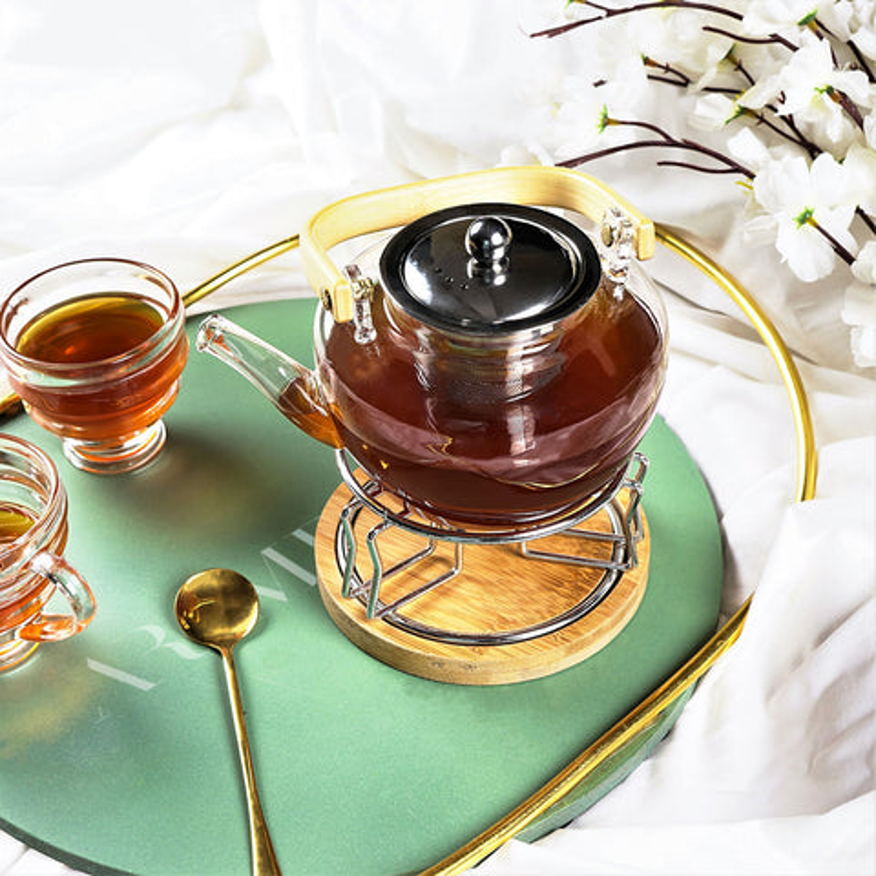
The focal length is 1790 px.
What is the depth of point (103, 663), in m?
0.783
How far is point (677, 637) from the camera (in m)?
0.791
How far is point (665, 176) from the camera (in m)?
0.981
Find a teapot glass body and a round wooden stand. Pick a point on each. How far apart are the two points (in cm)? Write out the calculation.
Teapot glass body: at (495, 406), depth: about 70.8 cm
Round wooden stand: at (480, 603), depth: about 78.6 cm
Gap in the image plane: about 8.5 cm
Depth gap = 78.6 - 70.8 = 7.8 cm
Total distance = sqrt(gap in the image plane^2 + depth gap^2) = sqrt(8.5^2 + 7.8^2) = 11.5 cm
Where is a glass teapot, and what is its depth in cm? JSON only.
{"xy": [475, 345], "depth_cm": 69.8}
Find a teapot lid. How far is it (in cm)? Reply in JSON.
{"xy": [490, 269], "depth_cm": 69.4}
